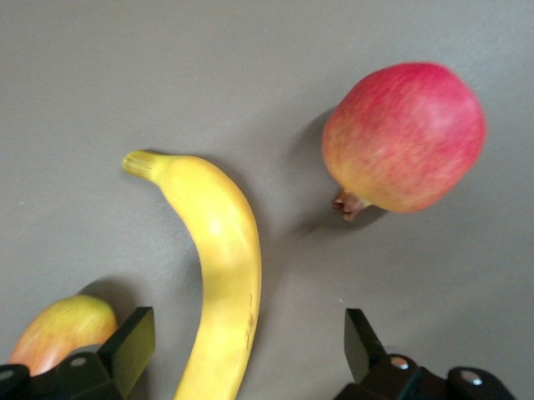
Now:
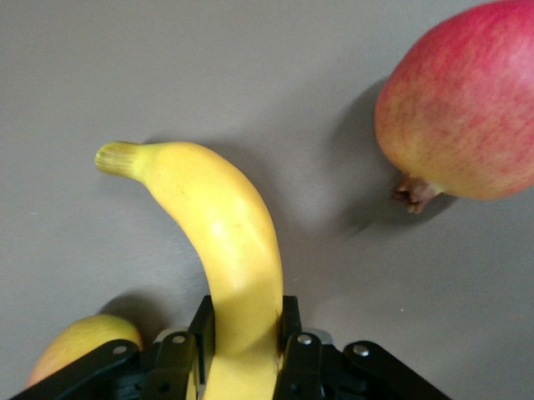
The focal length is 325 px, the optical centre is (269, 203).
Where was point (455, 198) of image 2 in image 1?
[385, 210]
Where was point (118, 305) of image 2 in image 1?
[95, 288]
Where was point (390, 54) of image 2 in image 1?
[342, 87]
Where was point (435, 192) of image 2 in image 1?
[364, 205]
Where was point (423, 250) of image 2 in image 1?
[360, 251]
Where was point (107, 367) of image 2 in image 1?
on the gripper
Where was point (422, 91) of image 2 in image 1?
[352, 127]
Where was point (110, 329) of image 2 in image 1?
[89, 307]
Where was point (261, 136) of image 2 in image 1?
[230, 147]
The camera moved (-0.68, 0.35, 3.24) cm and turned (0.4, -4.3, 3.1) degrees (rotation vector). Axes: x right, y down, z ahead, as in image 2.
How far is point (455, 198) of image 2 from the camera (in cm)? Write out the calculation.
Match in image 1: (385, 210)
Lens distortion: small
Corrected for the turn = (385, 210) rotated by (-0.4, 4.3, -3.1) degrees = (414, 205)
Parallax in x = 414 - 455 = -41 px
Pixels from centre = 414 - 269 = 145 px
Depth = (focal length * move right - pixels from centre * move ahead) / parallax = (325 * (-0.68) - 145 * 3.24) / (-41) = (-221 - 469.8) / (-41) = -690.8 / (-41) = 16.8 cm
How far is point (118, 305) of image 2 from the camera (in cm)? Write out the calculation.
Match in image 1: (95, 288)
Lens distortion: small
Corrected for the turn = (95, 288) rotated by (-0.4, 4.3, -3.1) degrees = (130, 296)
Parallax in x = 130 - 118 = 12 px
Pixels from centre = 130 - 269 = -139 px
Depth = (focal length * move right - pixels from centre * move ahead) / parallax = (325 * (-0.68) - (-139) * 3.24) / 12 = (-221 - (-450.36)) / 12 = 229.36 / 12 = 19.1 cm
